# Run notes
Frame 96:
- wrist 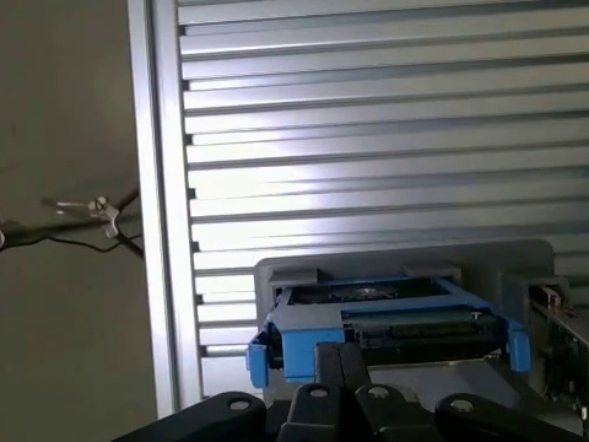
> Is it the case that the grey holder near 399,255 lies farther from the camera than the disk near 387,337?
yes
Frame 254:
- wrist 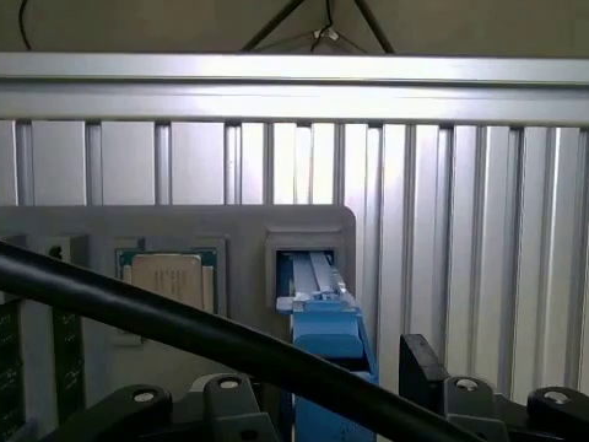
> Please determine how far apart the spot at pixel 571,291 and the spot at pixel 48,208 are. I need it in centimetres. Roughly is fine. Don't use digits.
thirty centimetres
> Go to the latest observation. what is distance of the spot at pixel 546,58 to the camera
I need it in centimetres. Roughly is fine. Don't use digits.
twenty-seven centimetres
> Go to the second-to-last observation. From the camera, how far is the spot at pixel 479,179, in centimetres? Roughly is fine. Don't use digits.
thirty-five centimetres
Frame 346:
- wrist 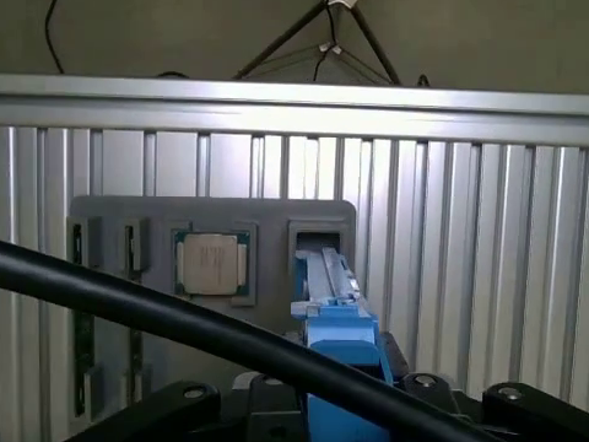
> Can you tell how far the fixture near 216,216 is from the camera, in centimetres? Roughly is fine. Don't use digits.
thirty-five centimetres
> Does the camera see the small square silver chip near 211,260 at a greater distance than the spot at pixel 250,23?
no
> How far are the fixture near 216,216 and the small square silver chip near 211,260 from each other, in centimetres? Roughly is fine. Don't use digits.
three centimetres
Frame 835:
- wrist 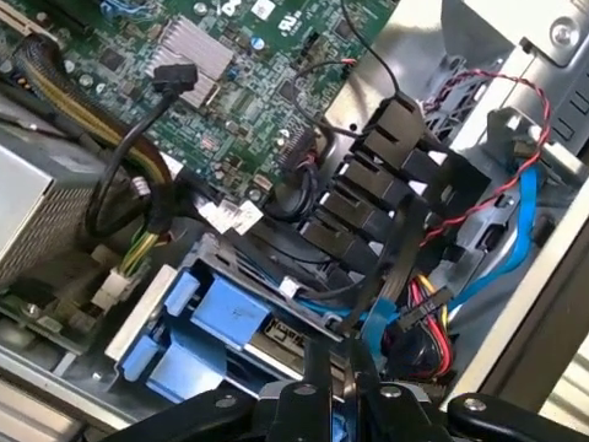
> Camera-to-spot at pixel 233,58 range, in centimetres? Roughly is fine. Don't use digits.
thirty-three centimetres
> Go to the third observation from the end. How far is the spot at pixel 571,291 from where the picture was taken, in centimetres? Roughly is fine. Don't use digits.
twenty-eight centimetres
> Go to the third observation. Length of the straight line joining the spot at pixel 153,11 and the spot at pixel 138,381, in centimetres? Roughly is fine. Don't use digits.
one hundred six centimetres
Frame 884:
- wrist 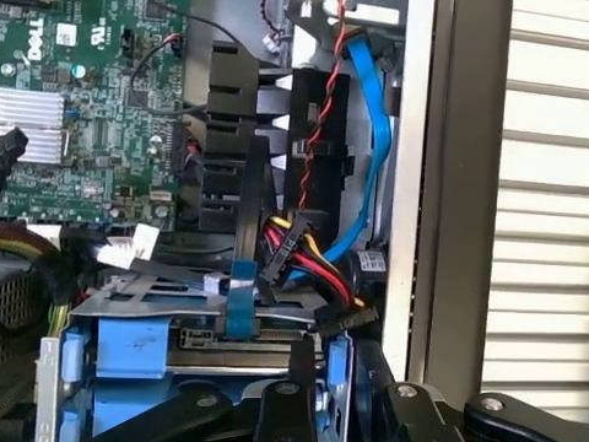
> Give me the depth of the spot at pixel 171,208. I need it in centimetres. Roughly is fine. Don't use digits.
thirty-three centimetres
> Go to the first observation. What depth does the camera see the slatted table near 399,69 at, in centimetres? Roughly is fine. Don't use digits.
thirty-five centimetres
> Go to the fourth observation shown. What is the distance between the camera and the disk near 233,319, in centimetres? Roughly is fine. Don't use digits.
twenty centimetres
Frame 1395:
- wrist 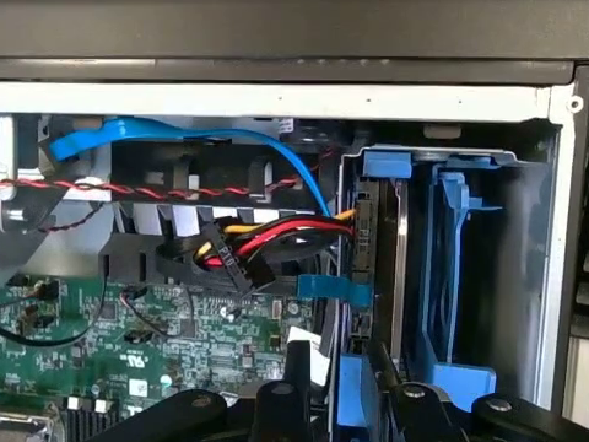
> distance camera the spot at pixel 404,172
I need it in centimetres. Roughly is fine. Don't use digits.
sixteen centimetres
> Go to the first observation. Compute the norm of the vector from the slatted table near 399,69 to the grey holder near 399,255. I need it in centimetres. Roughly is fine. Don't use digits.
fourteen centimetres
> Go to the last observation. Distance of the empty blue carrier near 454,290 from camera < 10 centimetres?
no
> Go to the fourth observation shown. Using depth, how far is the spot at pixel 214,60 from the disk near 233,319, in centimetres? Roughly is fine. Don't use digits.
nineteen centimetres
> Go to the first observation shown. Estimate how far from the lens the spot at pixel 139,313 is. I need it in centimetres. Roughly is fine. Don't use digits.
one hundred twenty-three centimetres
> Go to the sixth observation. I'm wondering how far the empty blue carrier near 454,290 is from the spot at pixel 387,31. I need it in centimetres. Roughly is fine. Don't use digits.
ten centimetres
